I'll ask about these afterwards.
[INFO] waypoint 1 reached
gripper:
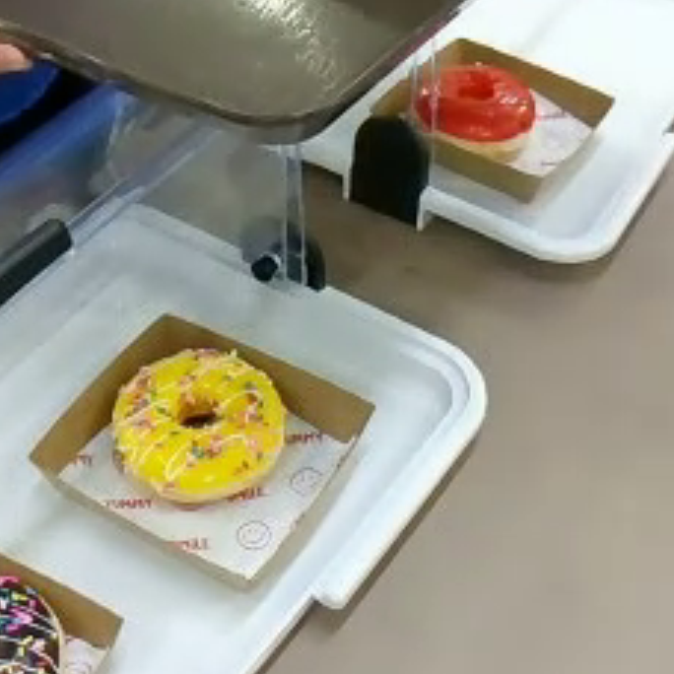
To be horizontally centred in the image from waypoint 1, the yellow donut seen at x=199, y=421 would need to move right.
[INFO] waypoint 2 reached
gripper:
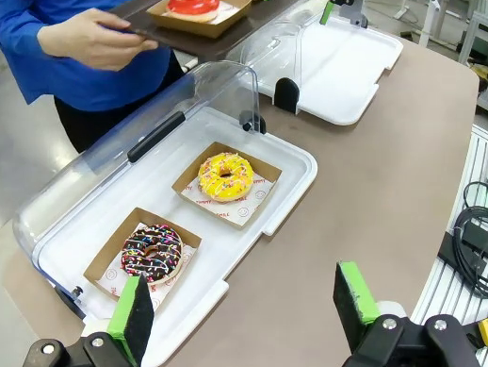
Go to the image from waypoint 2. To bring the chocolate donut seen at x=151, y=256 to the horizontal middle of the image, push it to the right.
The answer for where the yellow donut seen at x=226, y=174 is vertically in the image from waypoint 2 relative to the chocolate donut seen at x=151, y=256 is up.
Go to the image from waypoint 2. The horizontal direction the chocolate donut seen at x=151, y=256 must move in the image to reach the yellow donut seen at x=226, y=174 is right.
